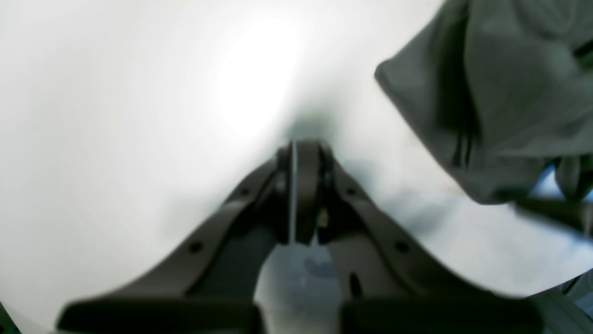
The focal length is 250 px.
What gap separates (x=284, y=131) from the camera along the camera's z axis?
159 millimetres

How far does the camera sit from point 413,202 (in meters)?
0.174

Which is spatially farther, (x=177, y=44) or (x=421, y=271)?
(x=177, y=44)

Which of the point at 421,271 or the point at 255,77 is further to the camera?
the point at 255,77

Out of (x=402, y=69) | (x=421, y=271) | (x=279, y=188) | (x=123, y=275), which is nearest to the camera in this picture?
(x=421, y=271)

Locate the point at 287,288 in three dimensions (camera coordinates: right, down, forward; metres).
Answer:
(-0.011, 0.094, 0.200)

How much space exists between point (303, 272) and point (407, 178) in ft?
0.344

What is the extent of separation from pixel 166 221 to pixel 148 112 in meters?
0.078

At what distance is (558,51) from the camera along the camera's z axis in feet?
0.424

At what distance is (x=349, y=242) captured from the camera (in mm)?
84

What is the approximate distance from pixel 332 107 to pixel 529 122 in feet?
0.369

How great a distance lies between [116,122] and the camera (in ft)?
0.529

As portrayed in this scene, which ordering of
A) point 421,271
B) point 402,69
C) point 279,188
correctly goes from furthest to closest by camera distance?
1. point 402,69
2. point 279,188
3. point 421,271

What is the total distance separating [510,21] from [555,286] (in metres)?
0.217

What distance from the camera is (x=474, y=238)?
18.4cm

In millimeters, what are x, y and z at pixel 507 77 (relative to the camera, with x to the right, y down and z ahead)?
(113, -51, 137)

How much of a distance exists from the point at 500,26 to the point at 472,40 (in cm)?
1.4

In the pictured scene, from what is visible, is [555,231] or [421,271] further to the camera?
[555,231]

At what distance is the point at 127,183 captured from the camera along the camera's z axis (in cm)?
17.5

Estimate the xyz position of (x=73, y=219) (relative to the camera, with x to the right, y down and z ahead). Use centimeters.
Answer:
(-17.0, 3.7, 18.6)

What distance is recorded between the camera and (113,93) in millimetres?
155

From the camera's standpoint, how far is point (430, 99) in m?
0.149

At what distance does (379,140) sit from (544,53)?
0.308 ft
